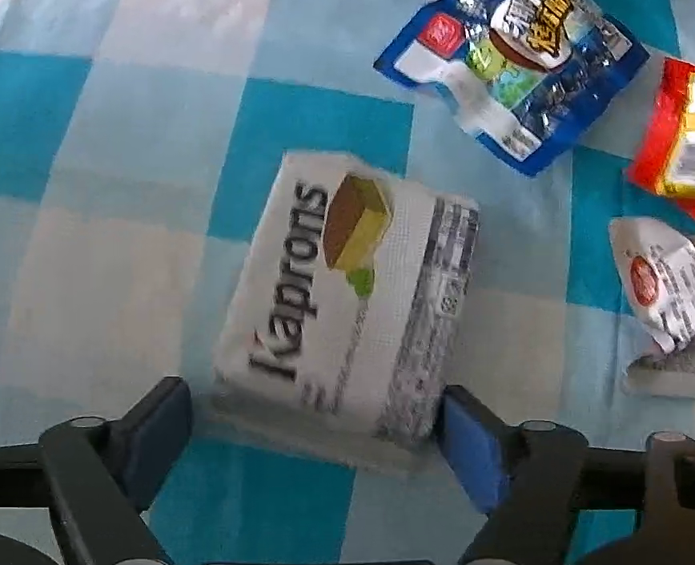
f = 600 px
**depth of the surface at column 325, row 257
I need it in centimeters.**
15.4cm

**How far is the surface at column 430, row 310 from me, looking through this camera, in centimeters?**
15.3cm

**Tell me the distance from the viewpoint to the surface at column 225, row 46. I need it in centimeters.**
18.7cm

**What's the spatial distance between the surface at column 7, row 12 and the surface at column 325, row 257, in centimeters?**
16.1cm

